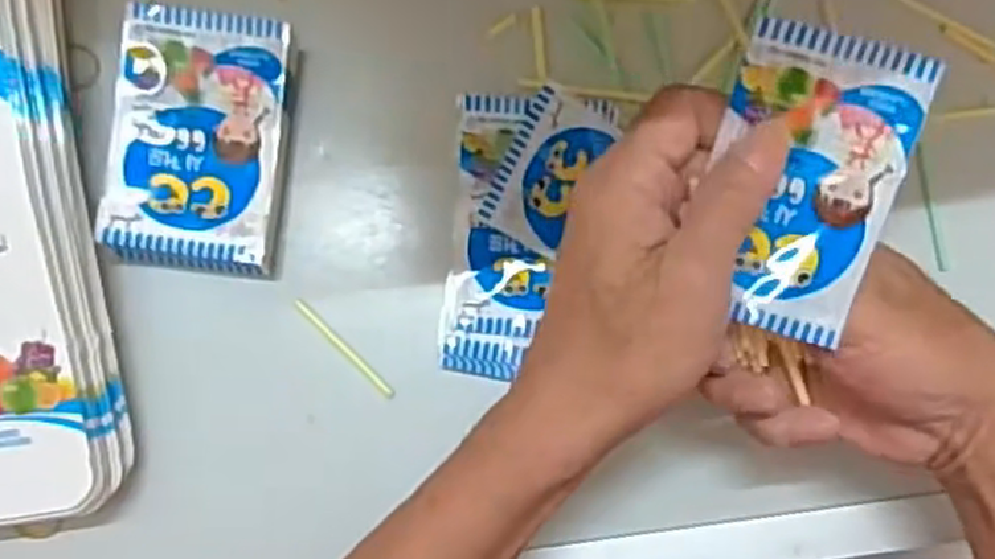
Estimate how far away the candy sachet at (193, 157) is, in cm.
42.9
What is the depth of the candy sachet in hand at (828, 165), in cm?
34.0
